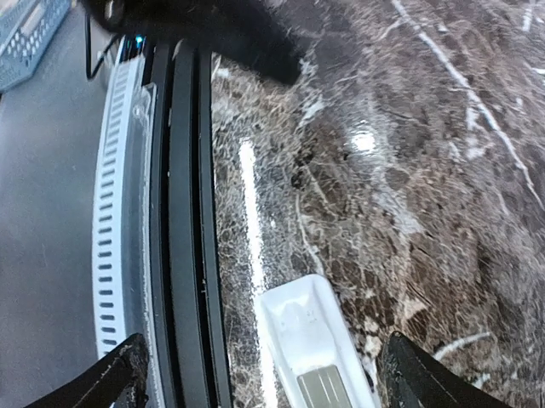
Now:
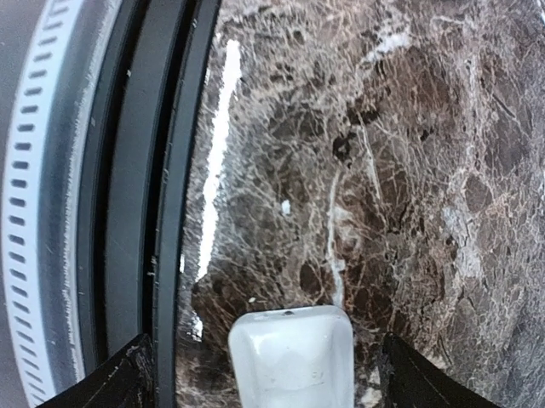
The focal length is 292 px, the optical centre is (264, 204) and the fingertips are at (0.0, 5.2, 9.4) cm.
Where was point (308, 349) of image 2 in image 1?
[300, 298]
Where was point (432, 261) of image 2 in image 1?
[376, 230]
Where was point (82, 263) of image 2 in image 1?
[155, 293]
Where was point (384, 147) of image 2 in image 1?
[321, 172]
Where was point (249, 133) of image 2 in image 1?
[244, 189]
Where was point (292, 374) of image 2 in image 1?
[294, 317]
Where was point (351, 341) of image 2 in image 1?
[331, 291]
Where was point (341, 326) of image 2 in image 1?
[319, 280]
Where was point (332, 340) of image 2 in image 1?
[314, 290]
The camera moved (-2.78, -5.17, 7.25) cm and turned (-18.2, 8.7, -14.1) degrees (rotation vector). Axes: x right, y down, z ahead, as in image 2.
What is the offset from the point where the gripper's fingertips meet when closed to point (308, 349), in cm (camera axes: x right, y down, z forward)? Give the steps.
Match in image 1: (300, 298)
Lens distortion: large, but it has little effect on this depth
Without the rotation = (300, 298) rotated by (18.2, -8.7, 14.1) degrees = (243, 203)
Shift in y = 203 - 349 = -146 px
Pixels from centre = 203 - 204 = -1 px
Depth = (focal length · move down - pixels from centre · move ahead) / shift = (292 · (-5.17) - (-1) · 7.25) / (-146) = (-1509.64 - (-7.25)) / (-146) = -1502.39 / (-146) = 10.3 cm
Right of the camera ≈ 1.7 cm
Down from the camera ≈ 5.6 cm
From the fingertips = (right, down, depth) - fingertips = (1.7, 5.6, 10.3) - (0.0, 5.2, 9.4) = (1.7, 0.4, 0.9) cm
If I closed now, would that point be between the fingertips? maybe
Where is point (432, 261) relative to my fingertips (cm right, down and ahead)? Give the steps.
Match in image 1: (376, 230)
Lens distortion: large, but it has little effect on this depth
Without the rotation = (376, 230) rotated by (18.2, -8.7, 14.1) degrees = (330, 158)
Shift in y = 158 - 261 = -103 px
Pixels from centre = 158 - 204 = -46 px
Depth = (focal length · move down - pixels from centre · move ahead) / shift = (292 · (-5.17) - (-46) · 7.25) / (-103) = (-1509.64 - (-333.5)) / (-103) = -1176.14 / (-103) = 11.4 cm
Right of the camera ≈ 7.4 cm
Down from the camera ≈ 2.6 cm
From the fingertips = (right, down, depth) - fingertips = (7.4, 2.6, 11.4) - (0.0, 5.2, 9.4) = (7.4, -2.6, 2.0) cm
If I closed now, would that point be between the fingertips? no
